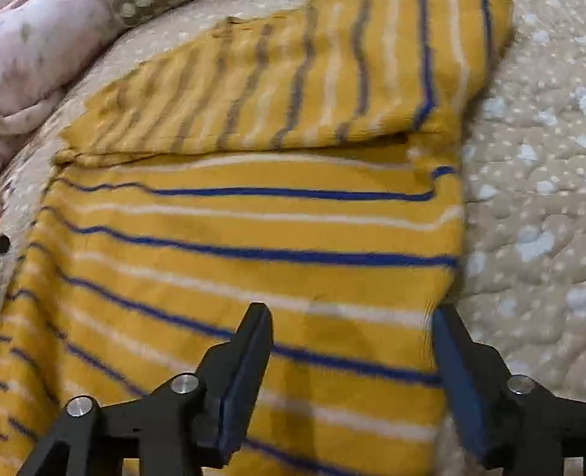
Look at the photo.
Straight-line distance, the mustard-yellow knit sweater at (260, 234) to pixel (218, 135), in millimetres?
87
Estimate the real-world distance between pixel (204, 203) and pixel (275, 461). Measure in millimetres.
142
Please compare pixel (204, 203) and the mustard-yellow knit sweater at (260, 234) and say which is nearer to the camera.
mustard-yellow knit sweater at (260, 234)
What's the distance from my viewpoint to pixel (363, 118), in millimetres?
179
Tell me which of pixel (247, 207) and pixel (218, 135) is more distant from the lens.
pixel (218, 135)
